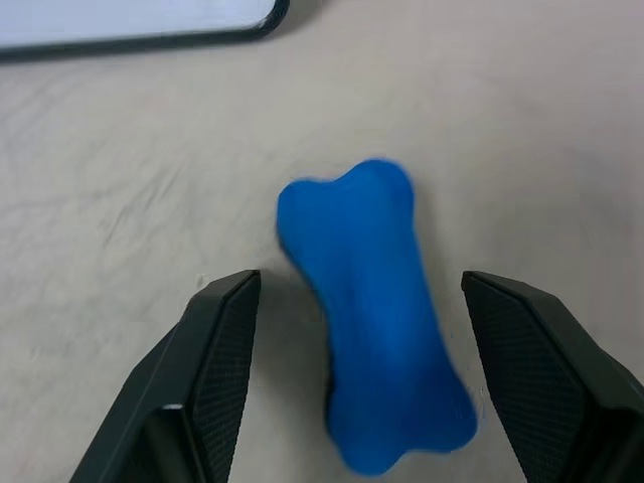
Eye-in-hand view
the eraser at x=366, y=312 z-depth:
97 mm
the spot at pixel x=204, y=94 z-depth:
123 mm
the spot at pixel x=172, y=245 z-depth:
111 mm
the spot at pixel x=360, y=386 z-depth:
92 mm
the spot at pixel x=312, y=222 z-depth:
104 mm
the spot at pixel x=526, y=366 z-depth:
72 mm
